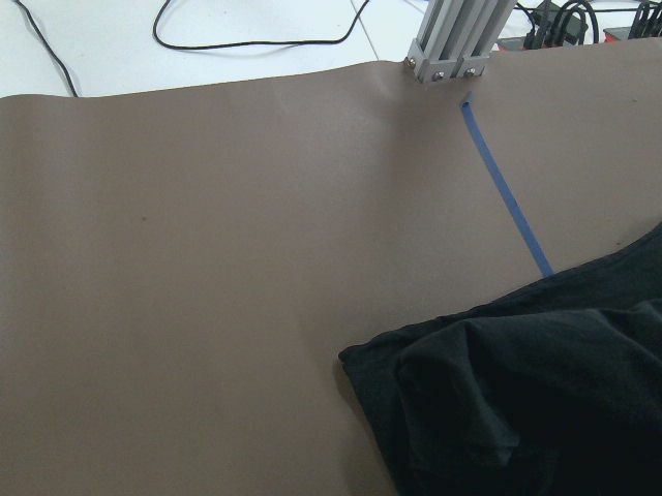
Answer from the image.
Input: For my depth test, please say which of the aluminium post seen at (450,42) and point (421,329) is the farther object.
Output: The aluminium post seen at (450,42) is the more distant one.
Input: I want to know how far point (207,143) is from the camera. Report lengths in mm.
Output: Approximately 371 mm.
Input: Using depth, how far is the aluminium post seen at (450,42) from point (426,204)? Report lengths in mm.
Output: The distance is about 141 mm.
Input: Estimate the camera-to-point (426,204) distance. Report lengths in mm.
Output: Its depth is about 375 mm.
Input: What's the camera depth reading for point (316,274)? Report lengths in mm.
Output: It's about 335 mm away.
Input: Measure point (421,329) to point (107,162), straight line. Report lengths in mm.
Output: approx 254 mm
